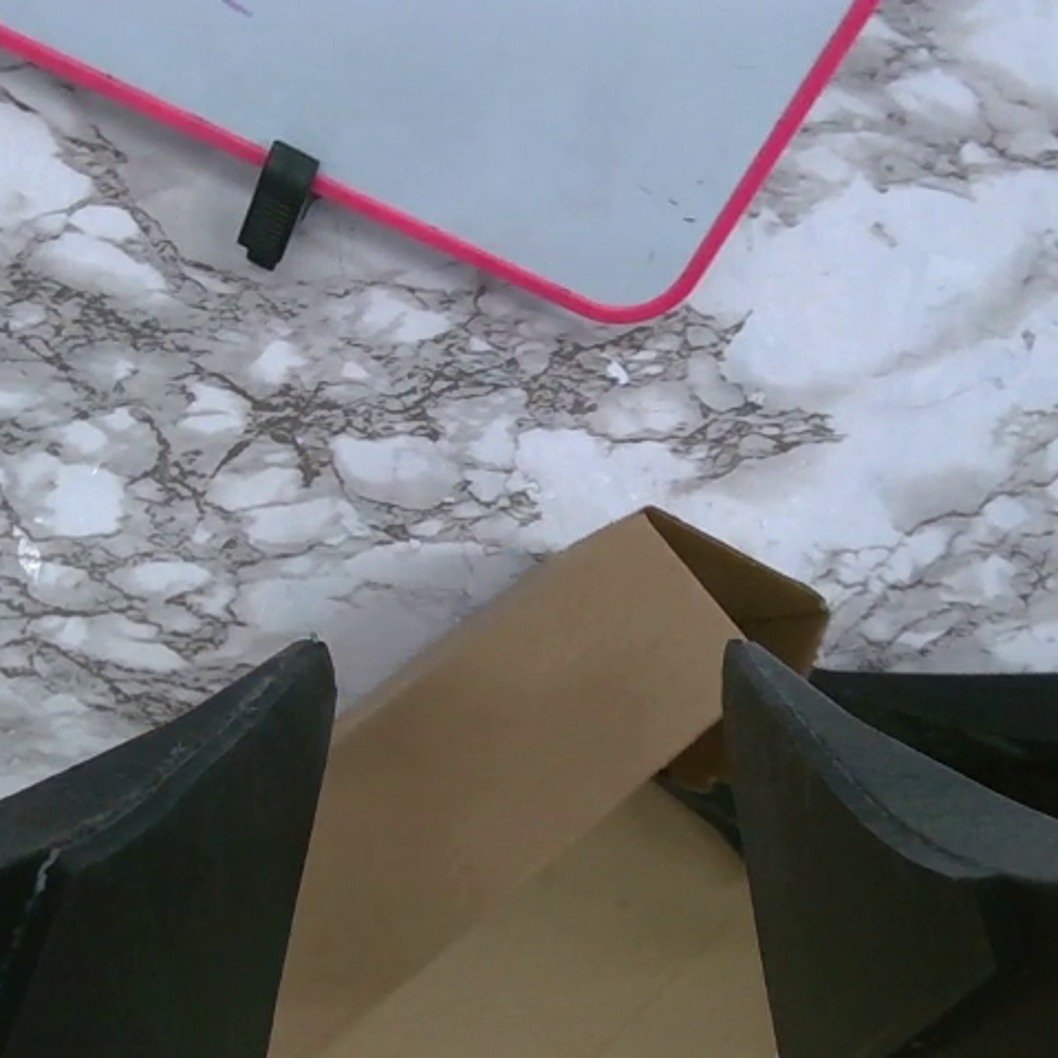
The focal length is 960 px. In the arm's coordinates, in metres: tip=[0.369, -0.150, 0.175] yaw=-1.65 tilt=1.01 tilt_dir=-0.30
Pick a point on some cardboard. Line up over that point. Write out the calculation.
Cardboard: pixel (525, 926)
Where the gripper would land: (436, 654)
Offset right in the picture ≈ 0.051 m
Offset up in the picture ≈ -0.089 m
Picture right, in the arm's axes = (cos(yaw), sin(yaw)) = (cos(-1.65), sin(-1.65)) = (-0.079, -0.997)
Picture up, in the arm's axes = (-sin(yaw), cos(yaw)) = (0.997, -0.079)
Move = offset right * picture right + offset up * picture up = 0.051 * (-0.079, -0.997) + (-0.089) * (0.997, -0.079) = (-0.093, -0.044) m
Target = tip + move = (0.369, -0.150) + (-0.093, -0.044) = (0.276, -0.194) m
Distance to move = sqrt((-0.093)^2 + (-0.044)^2) = 0.103 m
Lined up already (within 0.02 m)? 0.103 >= 0.02, so no
